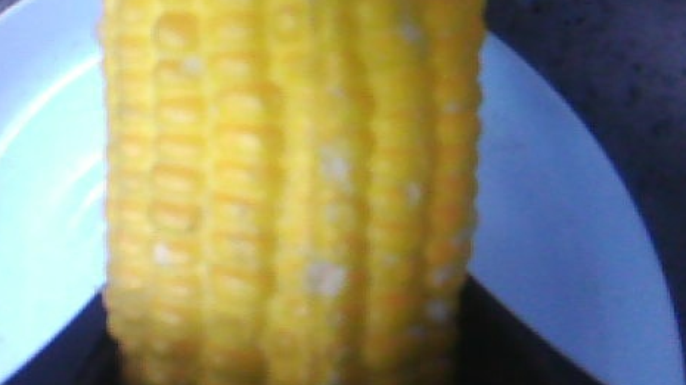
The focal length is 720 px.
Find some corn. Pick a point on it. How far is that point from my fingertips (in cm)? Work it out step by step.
Where the fingertips would meet: pixel (293, 316), depth ≈ 11.7 cm
Corn: pixel (294, 30), depth ≈ 7.8 cm
Forward = object depth - fingertip depth = 7.8 - 11.7 = -3.9 cm
Right of the fingertips ≈ -0.1 cm
Down from the fingertips ≈ -4.1 cm
Distance = sqrt(forward^2 + right^2 + down^2) = sqrt((-3.9)^2 + (-0.1)^2 + (-4.1)^2) = 5.7 cm
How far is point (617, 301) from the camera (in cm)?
14.4
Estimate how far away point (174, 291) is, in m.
0.08
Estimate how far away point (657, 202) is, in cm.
15.6
